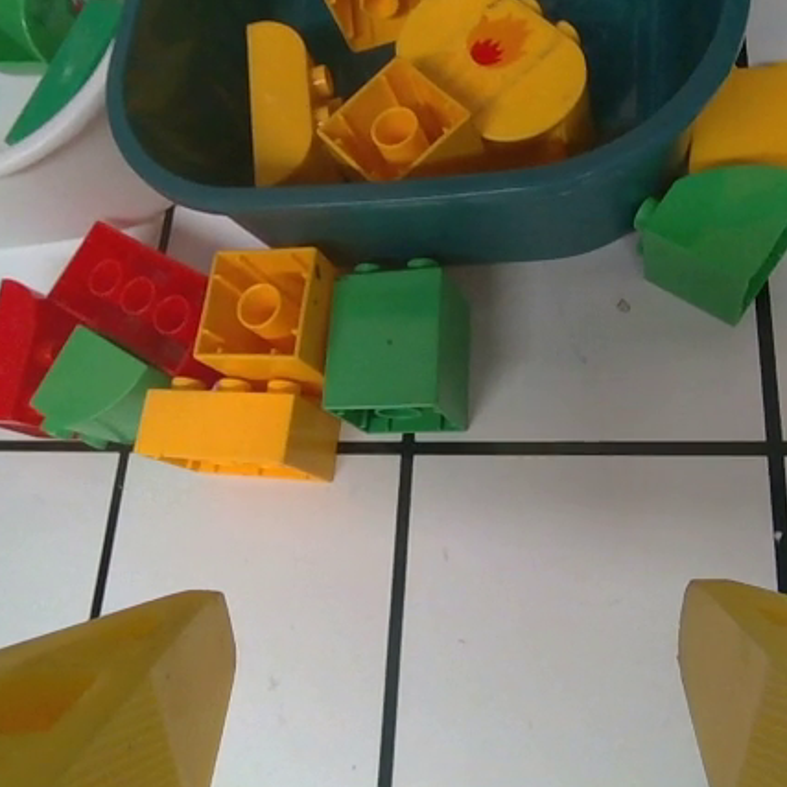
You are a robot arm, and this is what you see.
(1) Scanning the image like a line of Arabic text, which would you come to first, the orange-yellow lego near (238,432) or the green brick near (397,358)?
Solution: The green brick.
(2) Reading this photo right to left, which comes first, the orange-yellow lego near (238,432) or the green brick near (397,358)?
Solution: The green brick.
